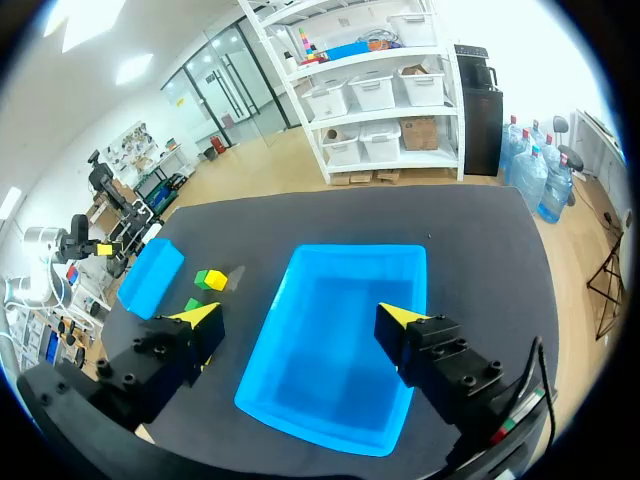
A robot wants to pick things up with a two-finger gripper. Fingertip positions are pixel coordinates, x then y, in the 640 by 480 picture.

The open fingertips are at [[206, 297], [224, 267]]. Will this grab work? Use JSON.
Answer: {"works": true}

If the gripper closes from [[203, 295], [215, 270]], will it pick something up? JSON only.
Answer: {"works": true}

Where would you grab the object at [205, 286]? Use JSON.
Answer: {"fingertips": [[207, 296], [219, 270]]}

